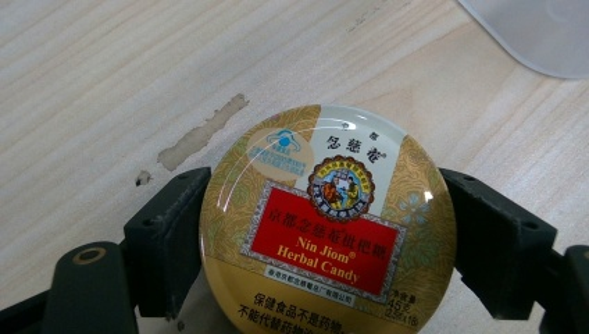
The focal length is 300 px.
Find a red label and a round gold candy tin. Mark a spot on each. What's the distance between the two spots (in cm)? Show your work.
Red label: at (341, 251), depth ≈ 8.0 cm
Round gold candy tin: at (328, 226), depth ≈ 8.1 cm
Offset across the image ≈ 0.7 cm
Depth offset = 8.1 - 8.0 = 0.1 cm
Distance = √(offset across the image² + depth offset²) = √(0.7² + 0.1²) = 0.7 cm
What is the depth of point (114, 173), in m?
0.108
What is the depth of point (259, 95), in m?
0.112
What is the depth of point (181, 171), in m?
0.108
